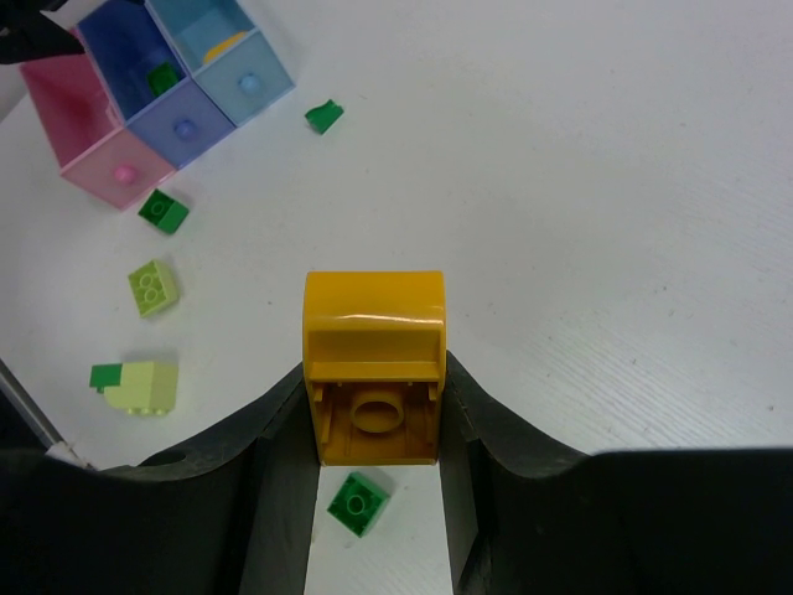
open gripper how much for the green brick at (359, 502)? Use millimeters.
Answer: About 34 millimeters
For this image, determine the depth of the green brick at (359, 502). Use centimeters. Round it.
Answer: About 35 centimeters
